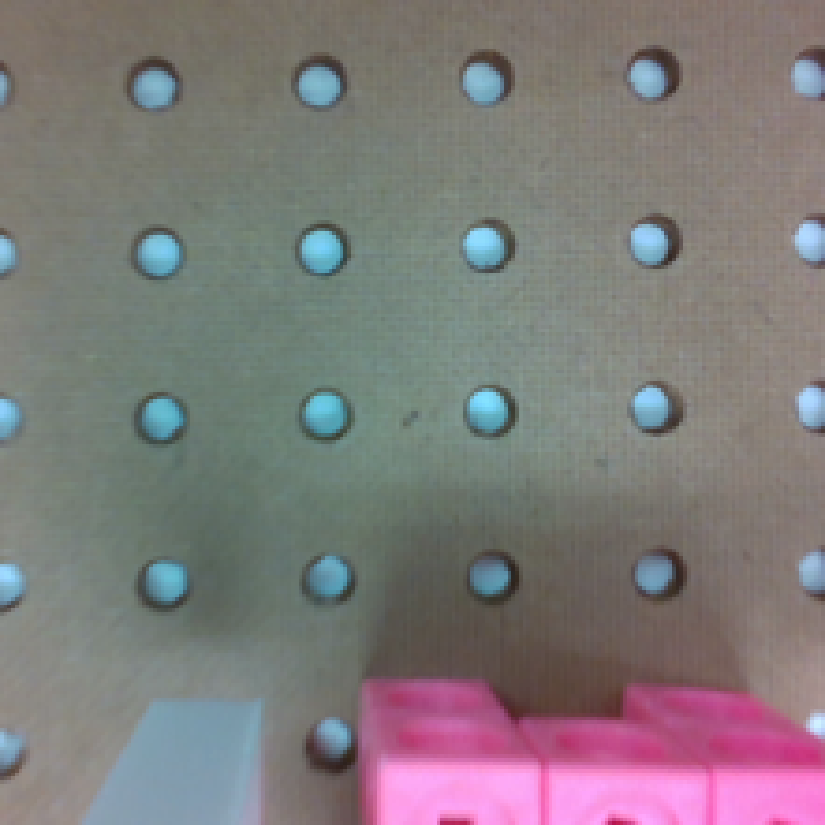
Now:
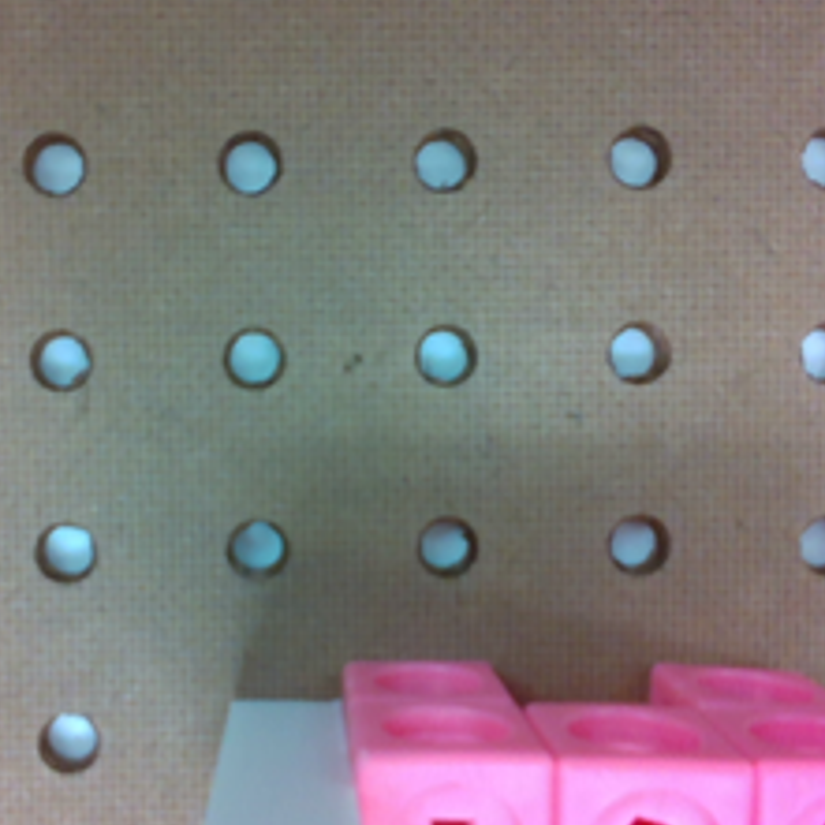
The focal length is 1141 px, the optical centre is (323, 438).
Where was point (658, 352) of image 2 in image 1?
[673, 407]
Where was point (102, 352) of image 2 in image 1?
[196, 411]
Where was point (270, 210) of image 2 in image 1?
[339, 289]
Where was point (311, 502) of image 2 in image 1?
[375, 538]
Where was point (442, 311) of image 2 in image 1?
[486, 373]
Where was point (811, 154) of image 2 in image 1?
[803, 236]
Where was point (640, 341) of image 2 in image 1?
[657, 397]
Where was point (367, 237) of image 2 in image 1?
[422, 311]
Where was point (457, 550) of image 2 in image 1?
[501, 580]
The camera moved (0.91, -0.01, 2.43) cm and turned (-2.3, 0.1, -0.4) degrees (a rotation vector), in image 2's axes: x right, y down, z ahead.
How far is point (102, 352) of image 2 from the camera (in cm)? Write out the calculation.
Match in image 1: (196, 411)
Lens distortion: small
With the camera's turn undone = (196, 411) rotated by (2.3, -0.1, 0.4) degrees = (194, 364)
Disparity in x = 194 - 102 = 92 px
Pixels from centre = 194 - 323 = -129 px
Depth = (focal length * move right - pixels from centre * move ahead) / disparity = (1141 * 0.91 - (-129) * 2.43) / 92 = (1038.31 - (-313.47)) / 92 = 1351.78 / 92 = 14.7 cm
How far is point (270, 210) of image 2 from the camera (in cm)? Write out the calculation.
Match in image 1: (339, 289)
Lens distortion: small
With the camera's turn undone = (339, 289) rotated by (2.3, -0.1, 0.4) degrees = (338, 242)
Disparity in x = 338 - 270 = 68 px
Pixels from centre = 338 - 323 = 15 px
Depth = (focal length * move right - pixels from centre * move ahead) / disparity = (1141 * 0.91 - 15 * 2.43) / 68 = (1038.31 - 36.45) / 68 = 1001.86 / 68 = 14.7 cm
